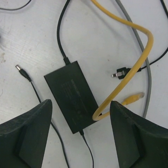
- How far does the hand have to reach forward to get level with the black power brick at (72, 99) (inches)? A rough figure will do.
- Approx. 2 in.
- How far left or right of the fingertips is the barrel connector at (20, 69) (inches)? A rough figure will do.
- About 4 in to the left, I think.
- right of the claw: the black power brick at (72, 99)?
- Nope.
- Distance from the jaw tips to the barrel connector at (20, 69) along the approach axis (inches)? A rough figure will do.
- 4 in forward.
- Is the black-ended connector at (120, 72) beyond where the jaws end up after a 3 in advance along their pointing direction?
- Yep.
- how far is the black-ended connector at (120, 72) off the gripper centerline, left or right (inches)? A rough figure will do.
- It comes to 3 in to the right.
